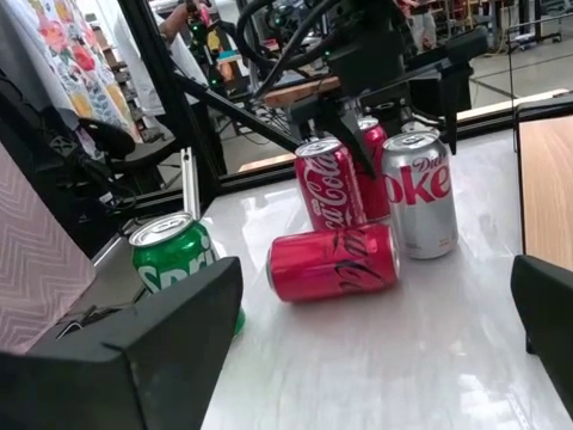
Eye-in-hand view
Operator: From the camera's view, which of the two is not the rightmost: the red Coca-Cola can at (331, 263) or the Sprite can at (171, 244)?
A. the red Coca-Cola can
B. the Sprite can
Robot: B
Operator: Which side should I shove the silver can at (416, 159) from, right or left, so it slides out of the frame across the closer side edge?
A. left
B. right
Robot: A
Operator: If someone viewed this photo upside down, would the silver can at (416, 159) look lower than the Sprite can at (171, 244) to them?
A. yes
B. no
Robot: A
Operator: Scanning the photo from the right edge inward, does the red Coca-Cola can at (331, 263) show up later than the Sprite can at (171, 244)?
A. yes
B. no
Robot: B
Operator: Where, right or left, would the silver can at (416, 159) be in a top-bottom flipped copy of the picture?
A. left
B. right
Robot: B
